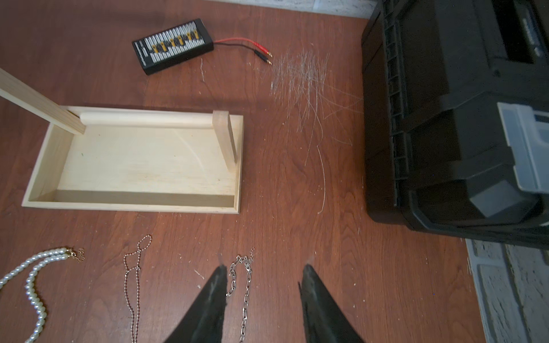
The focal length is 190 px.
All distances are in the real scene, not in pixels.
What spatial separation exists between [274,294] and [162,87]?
0.39 meters

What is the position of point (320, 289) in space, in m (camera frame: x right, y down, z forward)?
(0.022, 0.044, 0.075)

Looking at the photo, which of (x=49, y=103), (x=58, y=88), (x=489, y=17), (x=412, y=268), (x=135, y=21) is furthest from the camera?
(x=135, y=21)

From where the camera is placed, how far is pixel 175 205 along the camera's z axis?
31.0cm

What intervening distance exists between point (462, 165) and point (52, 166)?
0.52 meters

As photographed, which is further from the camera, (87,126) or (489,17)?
(87,126)

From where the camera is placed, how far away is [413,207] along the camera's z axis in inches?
8.55

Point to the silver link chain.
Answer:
[247,293]

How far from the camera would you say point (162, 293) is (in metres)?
0.28

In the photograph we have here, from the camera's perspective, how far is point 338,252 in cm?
31.6

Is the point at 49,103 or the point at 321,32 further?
the point at 321,32

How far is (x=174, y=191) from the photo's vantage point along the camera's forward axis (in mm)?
317

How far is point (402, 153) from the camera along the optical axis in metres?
0.24

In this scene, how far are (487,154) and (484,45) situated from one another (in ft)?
0.44

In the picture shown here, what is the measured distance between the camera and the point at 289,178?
0.34 metres

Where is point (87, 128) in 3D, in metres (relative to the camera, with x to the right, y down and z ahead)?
(-0.307, -0.064, 0.333)

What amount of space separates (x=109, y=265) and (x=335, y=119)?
442 mm

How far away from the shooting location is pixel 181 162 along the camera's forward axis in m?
0.33
